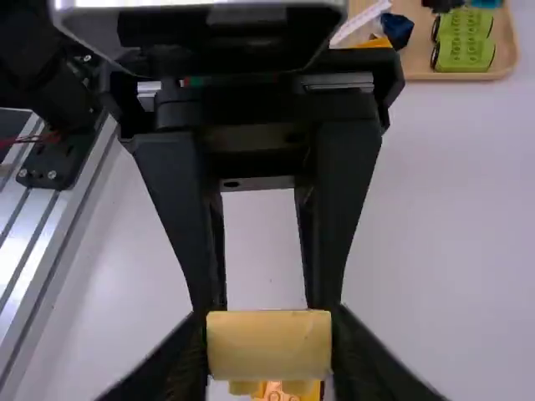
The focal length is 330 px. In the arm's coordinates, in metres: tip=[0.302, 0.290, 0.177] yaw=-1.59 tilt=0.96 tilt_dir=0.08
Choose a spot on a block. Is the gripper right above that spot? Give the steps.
Block: pixel (269, 345)
Where the gripper would land: (270, 324)
Offset right in the image ≈ 0.001 m
Offset up in the image ≈ -0.007 m
Image right, in the arm's axes = (cos(yaw), sin(yaw)) = (cos(-1.59), sin(-1.59)) = (-0.019, -1.000)
Image up, in the arm's axes = (-sin(yaw), cos(yaw)) = (1.000, -0.019)
Move = offset right * image right + offset up * image up = 0.001 * (-0.019, -1.000) + (-0.007) * (1.000, -0.019) = (-0.007, -0.001) m
Goal = tip + move = (0.302, 0.290) + (-0.007, -0.001) = (0.295, 0.289) m
Distance to move = sqrt((-0.007)^2 + (-0.001)^2) = 0.007 m
Lined up (within 0.02 m)? 0.007 < 0.02, so yes
